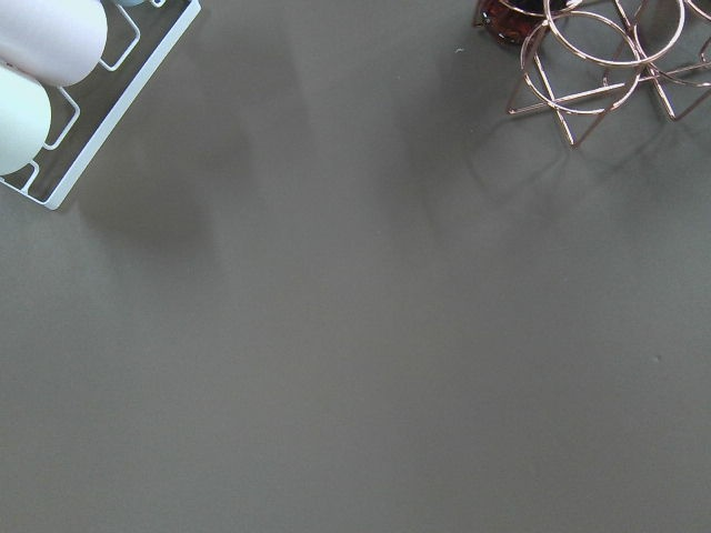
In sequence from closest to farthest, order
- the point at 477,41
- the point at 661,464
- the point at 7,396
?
the point at 661,464
the point at 7,396
the point at 477,41

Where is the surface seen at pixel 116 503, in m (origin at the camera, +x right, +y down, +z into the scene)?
(-0.176, 0.172, 0.379)

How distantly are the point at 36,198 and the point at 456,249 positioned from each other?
352mm

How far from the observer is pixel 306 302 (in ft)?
1.335

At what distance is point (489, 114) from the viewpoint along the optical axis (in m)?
0.438

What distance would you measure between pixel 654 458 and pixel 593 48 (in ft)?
1.109

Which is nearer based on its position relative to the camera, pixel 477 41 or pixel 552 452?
pixel 552 452

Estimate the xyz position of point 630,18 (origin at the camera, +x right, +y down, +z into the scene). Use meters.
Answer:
(0.242, -0.222, 0.454)

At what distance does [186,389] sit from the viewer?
0.396 m

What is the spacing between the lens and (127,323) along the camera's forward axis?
40.9cm

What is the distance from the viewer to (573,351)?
39.0cm

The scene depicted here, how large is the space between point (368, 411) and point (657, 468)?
21.1 centimetres

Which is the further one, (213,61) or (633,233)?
(213,61)

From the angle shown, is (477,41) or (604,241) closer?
(604,241)

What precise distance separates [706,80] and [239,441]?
0.485 meters

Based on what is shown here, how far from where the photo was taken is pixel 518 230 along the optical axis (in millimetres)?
413

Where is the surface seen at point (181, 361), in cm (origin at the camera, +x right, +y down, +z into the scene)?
(-13.5, 7.1, 40.1)

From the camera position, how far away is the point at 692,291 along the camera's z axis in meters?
0.397

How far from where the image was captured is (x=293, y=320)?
404mm

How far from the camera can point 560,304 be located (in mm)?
399

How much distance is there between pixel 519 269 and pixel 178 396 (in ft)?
0.924

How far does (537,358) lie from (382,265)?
5.38 inches

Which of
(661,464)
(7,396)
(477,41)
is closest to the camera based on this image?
(661,464)
